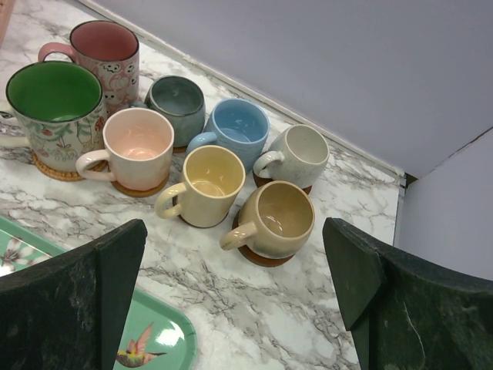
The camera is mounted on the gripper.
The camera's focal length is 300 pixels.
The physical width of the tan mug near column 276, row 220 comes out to 93 mm.
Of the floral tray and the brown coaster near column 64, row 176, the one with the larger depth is the brown coaster.
